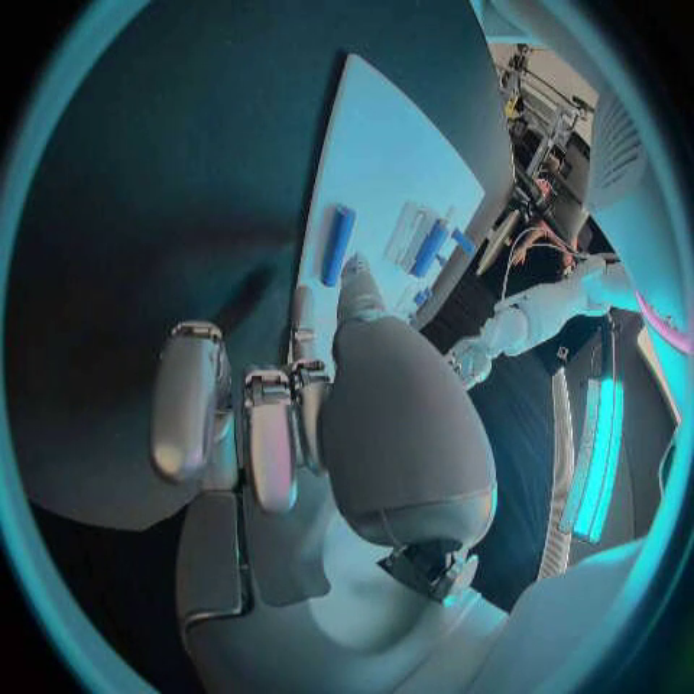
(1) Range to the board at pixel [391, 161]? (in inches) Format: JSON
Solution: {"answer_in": 4.8}
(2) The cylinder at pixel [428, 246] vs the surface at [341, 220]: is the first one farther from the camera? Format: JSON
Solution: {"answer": true}
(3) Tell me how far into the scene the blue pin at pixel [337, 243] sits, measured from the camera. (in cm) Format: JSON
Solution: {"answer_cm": 12.6}
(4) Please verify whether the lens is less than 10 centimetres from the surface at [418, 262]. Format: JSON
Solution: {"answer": false}
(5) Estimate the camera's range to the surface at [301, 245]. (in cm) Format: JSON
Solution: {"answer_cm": 12.8}
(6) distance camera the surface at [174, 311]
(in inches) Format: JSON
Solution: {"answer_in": 3.4}
